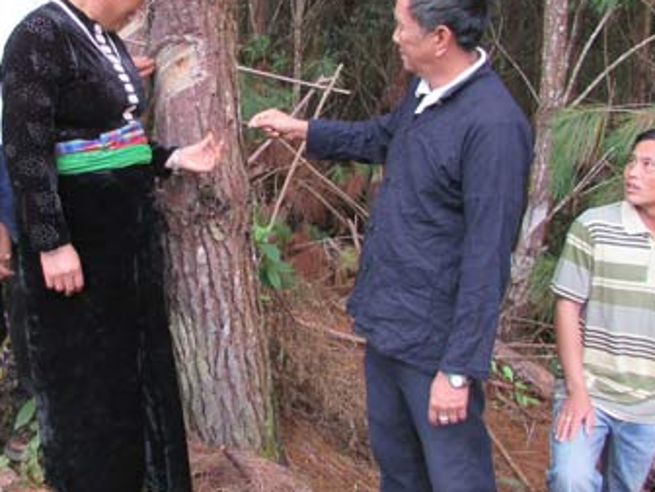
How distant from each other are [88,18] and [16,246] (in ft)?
2.24

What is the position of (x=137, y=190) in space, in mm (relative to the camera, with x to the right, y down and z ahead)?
(-544, -158, 2555)

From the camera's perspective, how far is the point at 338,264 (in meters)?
5.39

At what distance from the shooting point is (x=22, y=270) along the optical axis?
8.10 ft

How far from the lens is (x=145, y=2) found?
9.39ft

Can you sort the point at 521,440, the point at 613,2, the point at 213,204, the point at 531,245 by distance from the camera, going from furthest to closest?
1. the point at 531,245
2. the point at 521,440
3. the point at 613,2
4. the point at 213,204

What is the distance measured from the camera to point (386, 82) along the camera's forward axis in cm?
841

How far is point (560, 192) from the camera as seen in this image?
4409mm

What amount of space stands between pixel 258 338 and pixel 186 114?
830mm

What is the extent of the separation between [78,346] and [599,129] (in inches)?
90.1

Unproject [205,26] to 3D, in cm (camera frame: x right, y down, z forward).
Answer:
(-39, -70, 284)

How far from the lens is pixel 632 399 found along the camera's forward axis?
294 centimetres

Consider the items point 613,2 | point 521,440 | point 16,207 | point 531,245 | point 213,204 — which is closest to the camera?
point 16,207

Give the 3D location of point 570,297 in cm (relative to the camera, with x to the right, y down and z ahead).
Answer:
(77, 16, 296)

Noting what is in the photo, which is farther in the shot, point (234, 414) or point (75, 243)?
point (234, 414)

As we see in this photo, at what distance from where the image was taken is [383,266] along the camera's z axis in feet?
8.96

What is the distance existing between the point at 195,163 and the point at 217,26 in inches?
20.0

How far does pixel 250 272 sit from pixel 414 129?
799mm

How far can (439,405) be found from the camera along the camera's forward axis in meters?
2.57

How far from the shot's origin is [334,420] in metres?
3.94

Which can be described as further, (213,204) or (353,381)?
(353,381)

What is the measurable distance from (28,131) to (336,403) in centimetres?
212

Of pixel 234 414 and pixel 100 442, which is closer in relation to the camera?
pixel 100 442
